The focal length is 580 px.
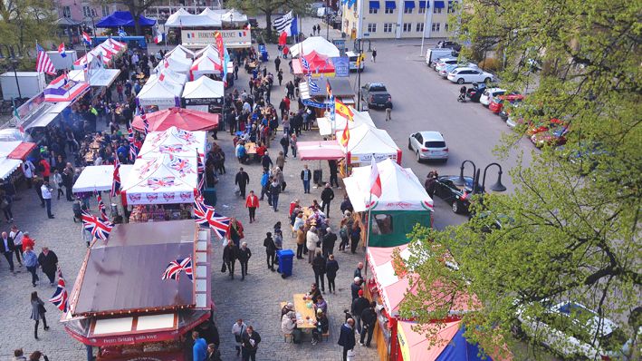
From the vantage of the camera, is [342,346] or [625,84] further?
[342,346]

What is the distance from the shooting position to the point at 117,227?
1531 cm

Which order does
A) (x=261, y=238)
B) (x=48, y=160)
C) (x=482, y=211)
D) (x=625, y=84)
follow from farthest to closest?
(x=48, y=160)
(x=261, y=238)
(x=482, y=211)
(x=625, y=84)

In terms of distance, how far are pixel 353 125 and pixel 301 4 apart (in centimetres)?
3112

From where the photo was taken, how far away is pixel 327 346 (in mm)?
14281

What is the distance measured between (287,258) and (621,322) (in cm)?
953

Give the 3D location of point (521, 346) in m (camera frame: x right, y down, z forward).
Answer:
(4.53, 3.74, 13.06)

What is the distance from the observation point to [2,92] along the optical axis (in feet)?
109

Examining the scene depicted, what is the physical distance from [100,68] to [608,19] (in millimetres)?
30320

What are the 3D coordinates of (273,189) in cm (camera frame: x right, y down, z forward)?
(-171, 31, 2094)

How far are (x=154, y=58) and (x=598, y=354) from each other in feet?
124

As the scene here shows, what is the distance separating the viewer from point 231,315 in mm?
15375

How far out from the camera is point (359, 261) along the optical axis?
18.2 meters

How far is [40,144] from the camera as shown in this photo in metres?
25.2

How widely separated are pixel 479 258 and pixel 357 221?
8.74m

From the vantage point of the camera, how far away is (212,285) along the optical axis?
16.7 meters

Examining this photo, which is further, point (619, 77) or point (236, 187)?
point (236, 187)

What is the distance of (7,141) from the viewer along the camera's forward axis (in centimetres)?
2239

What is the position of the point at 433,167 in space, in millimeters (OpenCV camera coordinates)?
(5036, -589, 25891)

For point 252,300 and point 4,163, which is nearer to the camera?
point 252,300

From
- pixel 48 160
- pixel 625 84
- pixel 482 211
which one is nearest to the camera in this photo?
pixel 625 84

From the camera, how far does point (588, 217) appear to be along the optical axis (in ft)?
33.1

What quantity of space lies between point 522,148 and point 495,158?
83.9 inches
